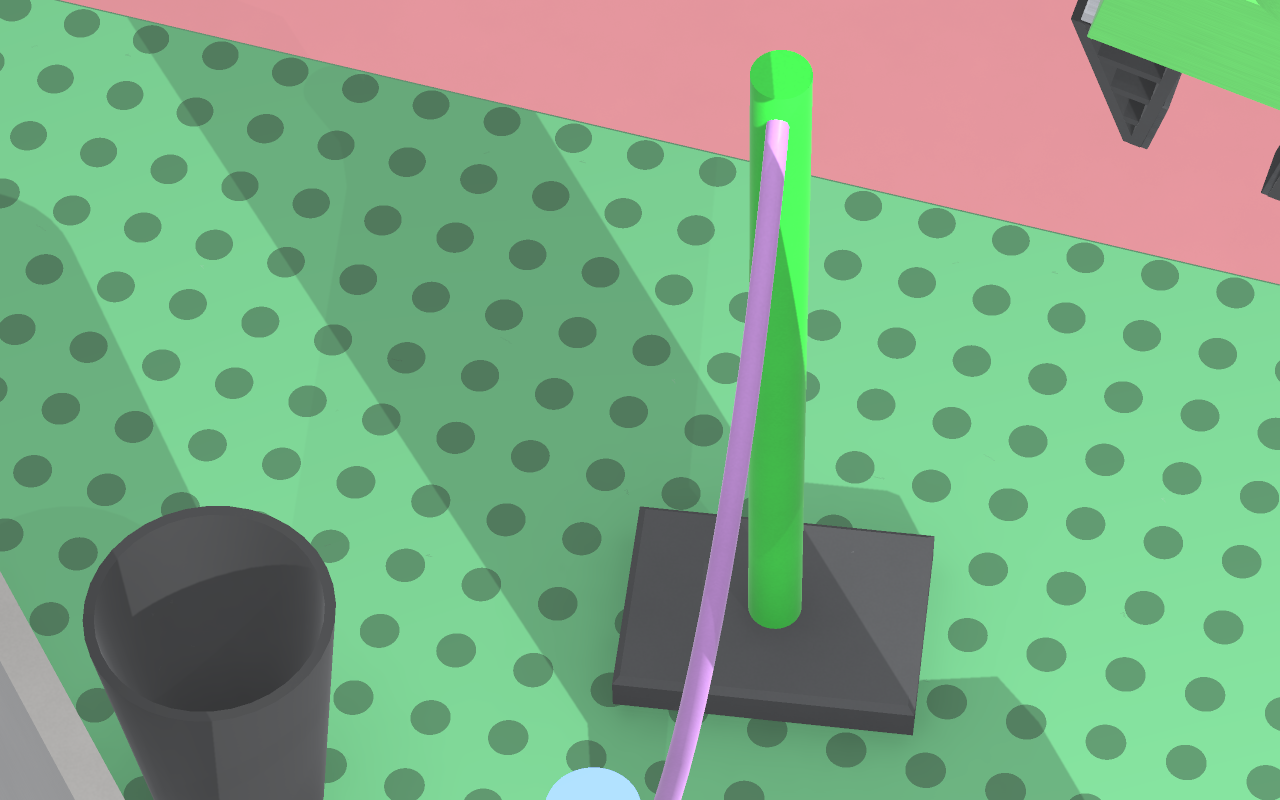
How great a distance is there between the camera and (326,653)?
125.4 cm

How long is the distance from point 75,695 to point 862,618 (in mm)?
229

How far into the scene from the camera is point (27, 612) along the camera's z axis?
4.504 ft

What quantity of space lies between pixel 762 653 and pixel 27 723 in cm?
29.6

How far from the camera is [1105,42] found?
45.68 inches

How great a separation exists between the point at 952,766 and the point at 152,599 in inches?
9.22

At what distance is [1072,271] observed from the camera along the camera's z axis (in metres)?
1.435

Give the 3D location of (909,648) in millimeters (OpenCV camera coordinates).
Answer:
(77, 71, 1343)

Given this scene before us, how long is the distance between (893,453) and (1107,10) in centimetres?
28.2

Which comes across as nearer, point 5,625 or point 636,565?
point 5,625

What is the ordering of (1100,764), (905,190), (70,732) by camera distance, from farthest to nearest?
(905,190) → (1100,764) → (70,732)

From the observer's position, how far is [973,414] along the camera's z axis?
4.614 ft

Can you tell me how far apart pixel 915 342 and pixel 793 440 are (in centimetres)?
16.1

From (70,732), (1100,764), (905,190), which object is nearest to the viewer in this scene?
(70,732)

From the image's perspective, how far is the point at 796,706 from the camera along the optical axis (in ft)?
4.386

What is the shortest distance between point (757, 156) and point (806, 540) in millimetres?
224

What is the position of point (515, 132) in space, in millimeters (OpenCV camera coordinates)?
(-39, -84, 1469)

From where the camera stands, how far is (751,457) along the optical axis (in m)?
1.282

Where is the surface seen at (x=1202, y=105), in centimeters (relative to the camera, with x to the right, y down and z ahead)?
(30.9, -16.2, 256.8)

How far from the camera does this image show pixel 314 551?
1.268 meters

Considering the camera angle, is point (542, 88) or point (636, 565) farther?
point (542, 88)

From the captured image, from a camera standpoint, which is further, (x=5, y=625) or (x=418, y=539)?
(x=418, y=539)

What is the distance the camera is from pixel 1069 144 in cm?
255.4
